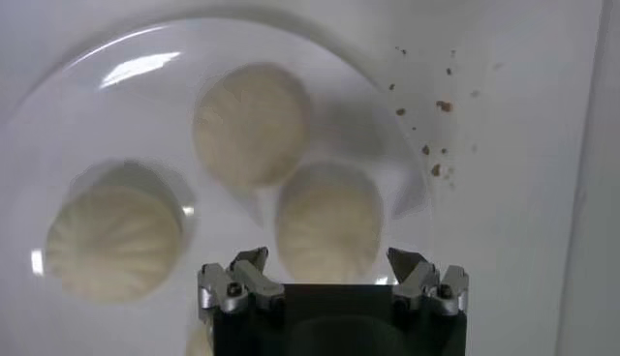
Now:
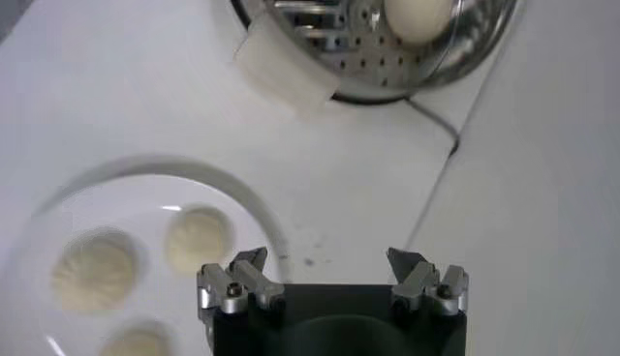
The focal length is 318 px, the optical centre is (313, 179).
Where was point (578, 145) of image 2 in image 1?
out of view
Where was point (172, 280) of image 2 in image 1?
[205, 207]
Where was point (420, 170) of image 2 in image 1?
out of view
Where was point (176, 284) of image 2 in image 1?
[214, 213]
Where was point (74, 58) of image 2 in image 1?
out of view
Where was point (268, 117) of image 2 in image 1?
out of view
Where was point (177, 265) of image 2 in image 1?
[203, 182]
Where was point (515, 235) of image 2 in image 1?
out of view
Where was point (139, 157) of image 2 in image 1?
[71, 21]
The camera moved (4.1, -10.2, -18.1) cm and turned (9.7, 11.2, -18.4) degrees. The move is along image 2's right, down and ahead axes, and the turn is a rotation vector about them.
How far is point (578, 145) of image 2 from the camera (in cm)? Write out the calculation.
Same point in image 1: out of view, so can't triangulate
Estimated depth ≈ 67.1 cm
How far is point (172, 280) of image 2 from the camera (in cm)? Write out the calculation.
Same point in image 1: (205, 207)
Lens distortion: small
With the camera's turn undone = (205, 207) rotated by (-9.7, -11.2, 18.4) degrees = (114, 216)
Parallax in y = 216 − 280 = -64 px
Pixels from centre = 216 − 179 = 37 px
Depth = (focal length × move down − pixels from centre × move ahead) / parallax = (318 × (-10.2) − 37 × (-18.1)) / (-64) = (-3243.6 − (-669.7)) / (-64) = -2573.9 / (-64) = 40.2 cm
